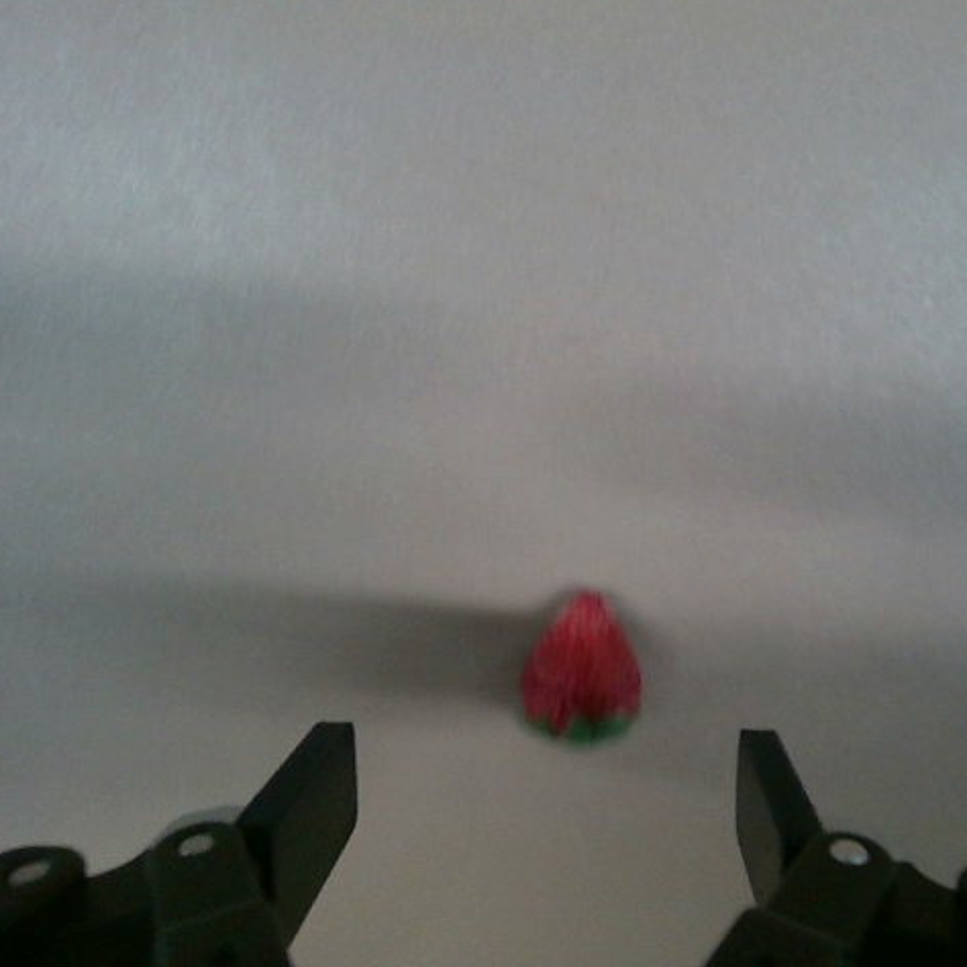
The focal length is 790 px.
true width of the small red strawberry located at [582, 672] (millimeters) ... 32
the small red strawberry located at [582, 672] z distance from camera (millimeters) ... 207
